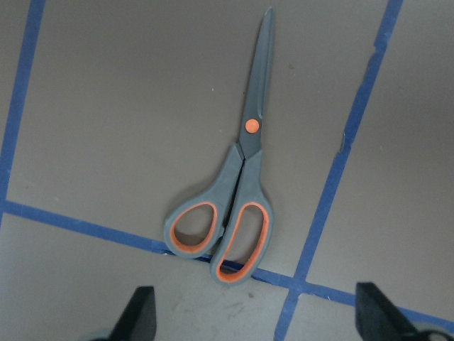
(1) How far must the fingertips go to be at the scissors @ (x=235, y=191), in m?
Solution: Around 0.101 meters.
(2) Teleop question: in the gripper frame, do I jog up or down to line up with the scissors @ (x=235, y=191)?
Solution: Up.
